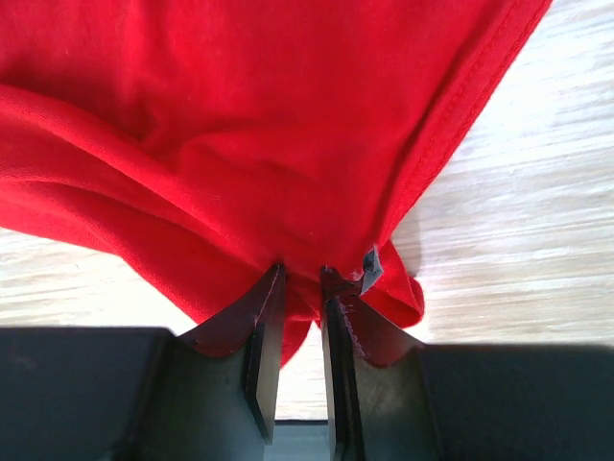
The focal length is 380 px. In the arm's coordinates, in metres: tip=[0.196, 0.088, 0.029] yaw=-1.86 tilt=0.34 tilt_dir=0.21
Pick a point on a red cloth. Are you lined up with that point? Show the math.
Red cloth: pixel (207, 141)
Going straight down, the gripper lands at: (302, 272)
Gap right in the image ≈ -0.036 m
Gap up in the image ≈ 0.049 m
Image right, in the arm's axes = (cos(yaw), sin(yaw)) = (cos(-1.86), sin(-1.86)) = (-0.285, -0.958)
Image up, in the arm's axes = (-sin(yaw), cos(yaw)) = (0.958, -0.285)
Move = gap right × image right + gap up × image up = -0.036 × (-0.285, -0.958) + 0.049 × (0.958, -0.285) = (0.057, 0.021) m
New position = tip + move = (0.196, 0.088) + (0.057, 0.021) = (0.253, 0.109) m
Distance to move = √(0.057² + 0.021²) = 0.061 m
Lined up (within 0.02 m)? 0.061 ≥ 0.02, so no
